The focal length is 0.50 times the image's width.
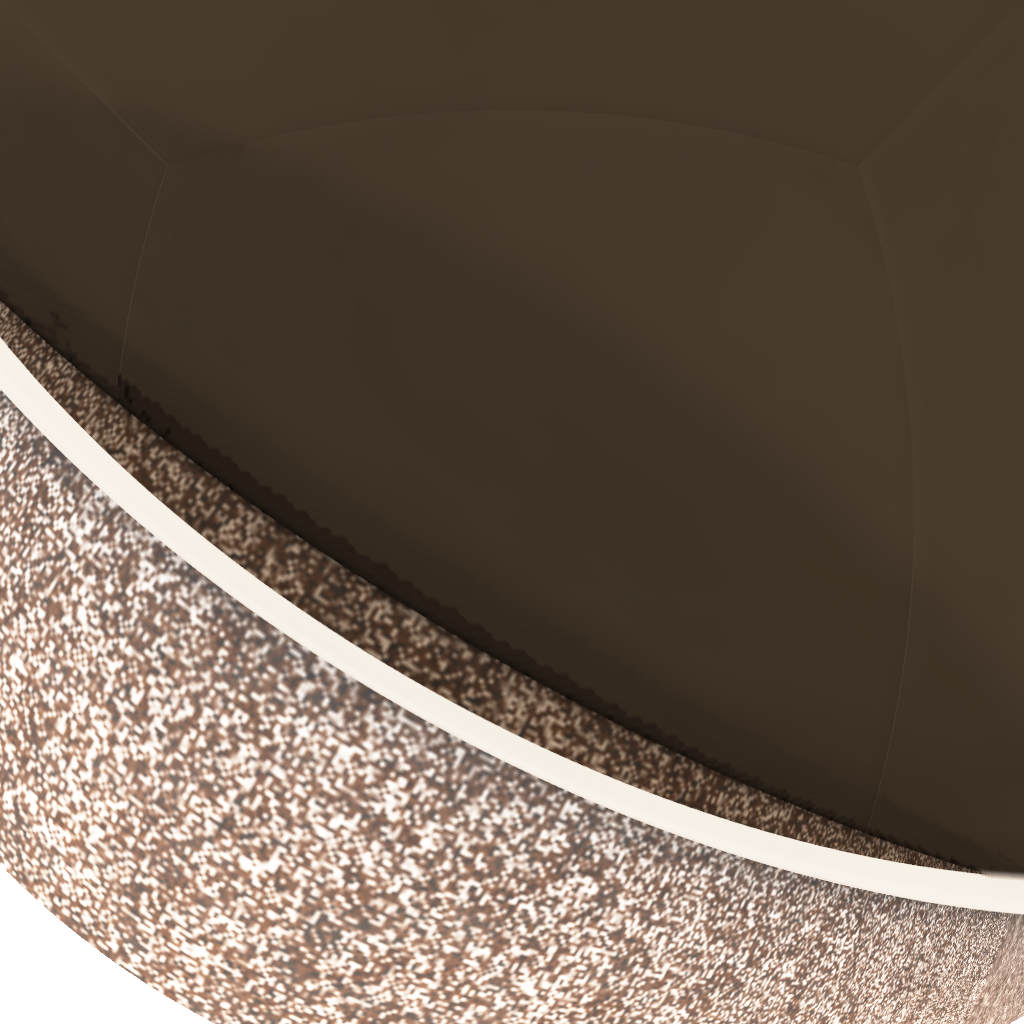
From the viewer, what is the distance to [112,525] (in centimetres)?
33.5

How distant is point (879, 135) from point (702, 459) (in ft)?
0.242

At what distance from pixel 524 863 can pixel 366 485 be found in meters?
0.329

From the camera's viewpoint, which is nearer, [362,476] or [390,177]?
[390,177]

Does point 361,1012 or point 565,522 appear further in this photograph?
point 361,1012

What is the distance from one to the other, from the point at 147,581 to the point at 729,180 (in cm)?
43.4

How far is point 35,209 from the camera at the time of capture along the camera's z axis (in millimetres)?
141

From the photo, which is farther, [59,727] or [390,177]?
[59,727]

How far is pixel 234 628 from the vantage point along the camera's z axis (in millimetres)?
344

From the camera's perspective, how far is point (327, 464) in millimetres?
214

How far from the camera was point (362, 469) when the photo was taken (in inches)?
7.84

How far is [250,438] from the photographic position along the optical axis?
0.240 m

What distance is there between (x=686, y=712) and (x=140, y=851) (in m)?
0.416

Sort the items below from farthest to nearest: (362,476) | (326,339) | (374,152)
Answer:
(362,476), (326,339), (374,152)

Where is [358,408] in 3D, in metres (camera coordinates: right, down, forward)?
(-0.050, -0.033, 0.158)

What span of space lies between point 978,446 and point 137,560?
472mm

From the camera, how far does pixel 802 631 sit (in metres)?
0.140

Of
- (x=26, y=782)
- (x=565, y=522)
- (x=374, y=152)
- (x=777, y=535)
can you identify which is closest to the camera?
(x=374, y=152)

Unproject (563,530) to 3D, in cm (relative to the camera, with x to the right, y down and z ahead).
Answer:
(1.6, 0.6, 16.1)

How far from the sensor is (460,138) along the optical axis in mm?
66

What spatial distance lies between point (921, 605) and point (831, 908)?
0.597 m

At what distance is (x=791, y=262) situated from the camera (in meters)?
0.059

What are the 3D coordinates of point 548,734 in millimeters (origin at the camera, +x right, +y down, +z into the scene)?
(30, 180, 386)
